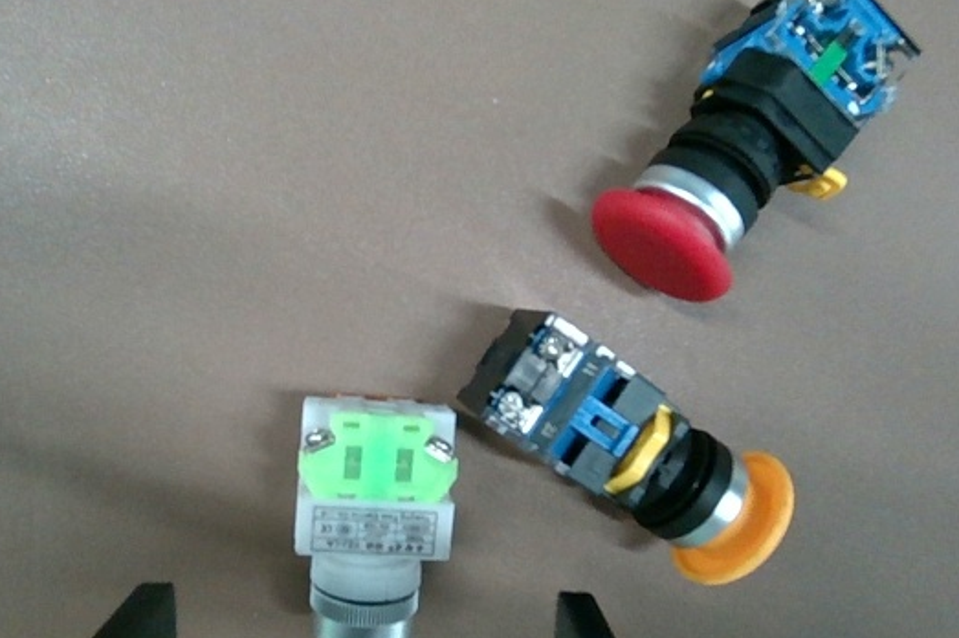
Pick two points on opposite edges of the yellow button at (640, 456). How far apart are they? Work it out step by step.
Real span ≈ 2.3 cm
Opposite edges: (616, 494), (670, 411)
Apparent span = √((670 − 616)² + (494 − 411)²) = 99 px
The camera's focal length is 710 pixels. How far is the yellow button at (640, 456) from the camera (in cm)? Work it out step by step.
Distance = focal length × real span ÷ apparent span = 710 × 2.3 ÷ 99 = 16.5 cm
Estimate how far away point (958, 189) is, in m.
0.202
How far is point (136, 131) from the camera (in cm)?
17.3
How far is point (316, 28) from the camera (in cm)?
17.5
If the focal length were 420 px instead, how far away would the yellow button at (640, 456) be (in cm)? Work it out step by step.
Distance = focal length × real span ÷ apparent span = 420 × 2.3 ÷ 99 = 9.8 cm
